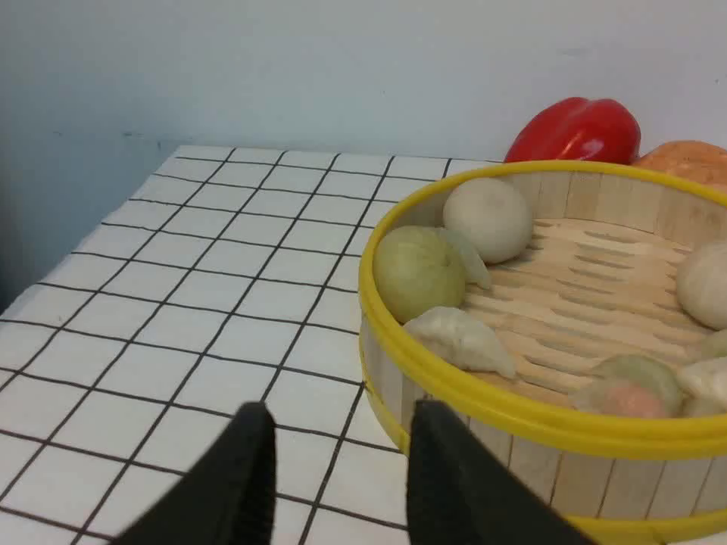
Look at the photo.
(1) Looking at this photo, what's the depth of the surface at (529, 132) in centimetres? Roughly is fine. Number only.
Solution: 48
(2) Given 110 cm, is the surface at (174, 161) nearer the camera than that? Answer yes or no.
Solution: yes
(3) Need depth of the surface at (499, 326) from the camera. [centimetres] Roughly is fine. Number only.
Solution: 36
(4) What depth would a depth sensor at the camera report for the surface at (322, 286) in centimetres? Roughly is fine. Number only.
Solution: 43
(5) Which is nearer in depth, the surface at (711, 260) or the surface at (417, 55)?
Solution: surface at (711, 260)
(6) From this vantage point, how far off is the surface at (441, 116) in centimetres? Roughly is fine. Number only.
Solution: 56
